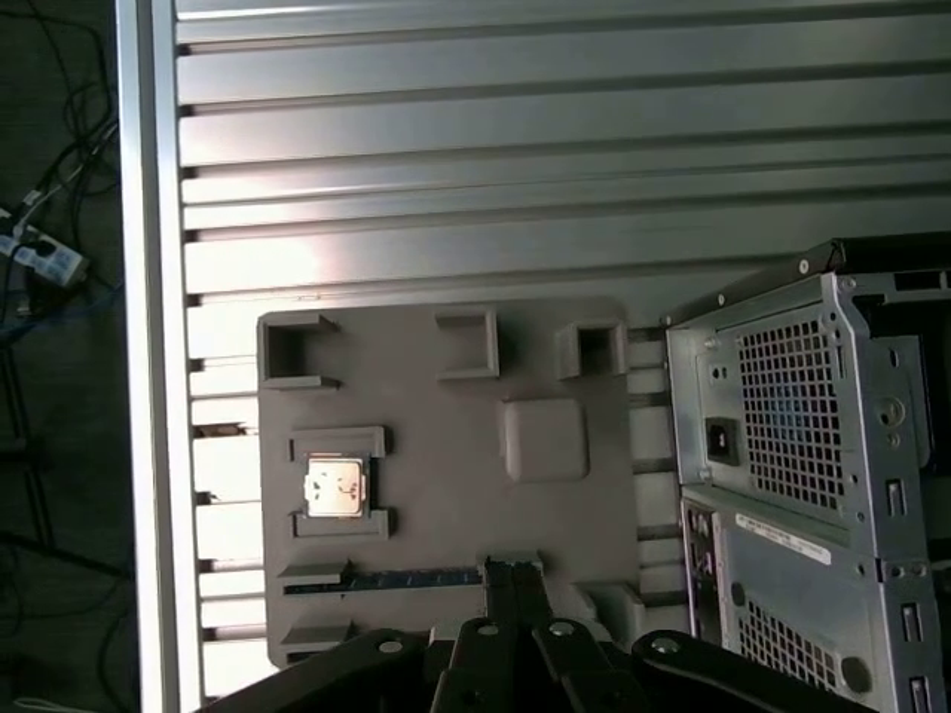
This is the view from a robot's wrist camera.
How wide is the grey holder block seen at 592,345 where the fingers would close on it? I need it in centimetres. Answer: 4.0 centimeters
